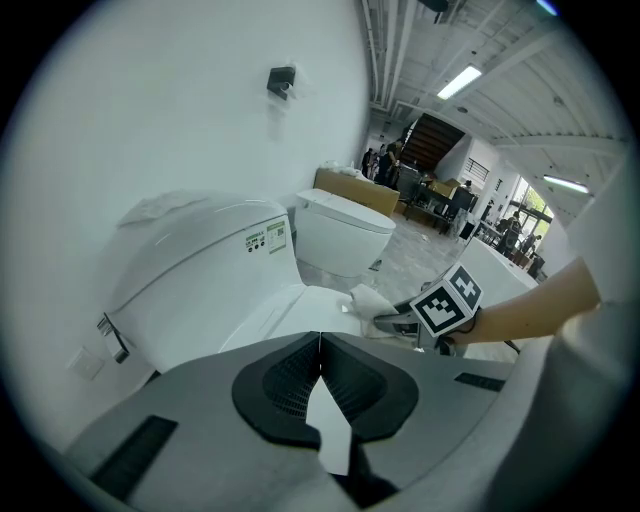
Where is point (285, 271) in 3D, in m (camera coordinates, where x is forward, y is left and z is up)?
(0.412, 0.095, -0.046)

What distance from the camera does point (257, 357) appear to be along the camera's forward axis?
2.61 inches

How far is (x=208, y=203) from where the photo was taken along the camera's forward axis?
0.194 meters

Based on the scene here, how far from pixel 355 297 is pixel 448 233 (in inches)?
177.86

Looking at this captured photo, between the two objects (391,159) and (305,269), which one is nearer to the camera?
(305,269)

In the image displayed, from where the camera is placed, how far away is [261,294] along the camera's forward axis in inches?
13.95

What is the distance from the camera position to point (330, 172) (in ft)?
4.380

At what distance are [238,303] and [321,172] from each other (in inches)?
55.45

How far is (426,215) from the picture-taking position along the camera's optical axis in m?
3.318

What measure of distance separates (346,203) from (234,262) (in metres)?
0.981

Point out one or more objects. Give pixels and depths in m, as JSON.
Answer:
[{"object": "cloth", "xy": [372, 304], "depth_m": 0.296}, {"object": "lid", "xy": [290, 314], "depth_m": 0.299}]

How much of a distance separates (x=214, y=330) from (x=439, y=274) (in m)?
2.090

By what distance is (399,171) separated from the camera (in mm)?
3276

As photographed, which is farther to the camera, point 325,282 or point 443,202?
point 443,202

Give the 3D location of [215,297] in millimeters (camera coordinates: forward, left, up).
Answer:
(228, 181, -74)

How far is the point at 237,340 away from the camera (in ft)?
0.916

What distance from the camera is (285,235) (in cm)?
36.2

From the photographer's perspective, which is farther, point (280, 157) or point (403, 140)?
point (403, 140)
